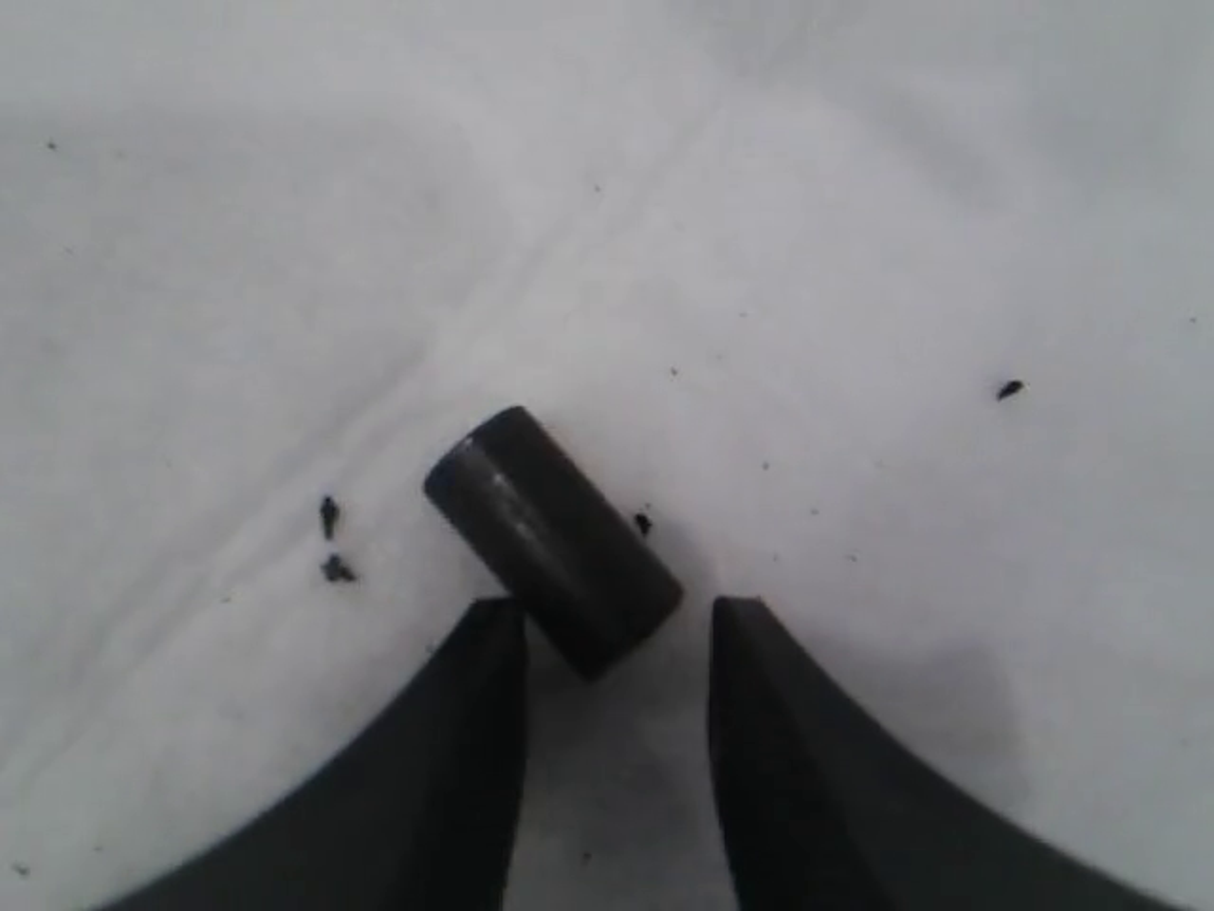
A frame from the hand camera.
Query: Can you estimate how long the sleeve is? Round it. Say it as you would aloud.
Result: Three centimetres
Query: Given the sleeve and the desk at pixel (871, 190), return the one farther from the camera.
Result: The desk
